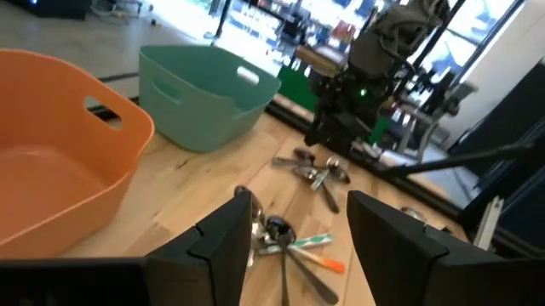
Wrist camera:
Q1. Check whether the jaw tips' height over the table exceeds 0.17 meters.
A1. Yes.

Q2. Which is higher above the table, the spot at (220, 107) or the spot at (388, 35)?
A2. The spot at (388, 35) is higher.

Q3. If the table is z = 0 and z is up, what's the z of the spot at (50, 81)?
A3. Its height is 0.103 meters.

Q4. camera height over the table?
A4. It's 0.285 meters up.

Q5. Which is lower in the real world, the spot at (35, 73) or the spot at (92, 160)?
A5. It's the spot at (92, 160).

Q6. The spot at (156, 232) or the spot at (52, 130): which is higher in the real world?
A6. It's the spot at (52, 130).

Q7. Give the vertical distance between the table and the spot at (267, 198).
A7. It's 0.000 meters up.

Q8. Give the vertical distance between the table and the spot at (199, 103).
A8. It's 0.101 meters up.

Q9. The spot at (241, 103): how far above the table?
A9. Its height is 0.025 meters.

